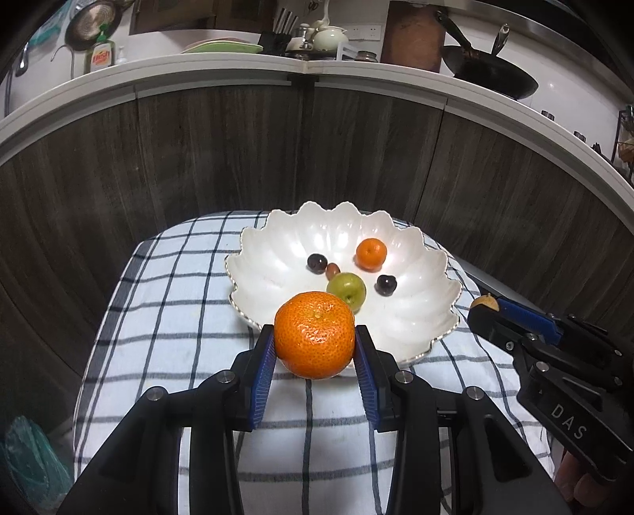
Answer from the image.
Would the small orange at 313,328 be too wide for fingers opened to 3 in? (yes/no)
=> no
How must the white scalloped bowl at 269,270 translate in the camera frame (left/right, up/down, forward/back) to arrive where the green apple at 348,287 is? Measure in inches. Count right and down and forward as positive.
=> [3.9, 0.7, -2.2]
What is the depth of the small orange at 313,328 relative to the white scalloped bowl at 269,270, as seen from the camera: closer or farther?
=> closer
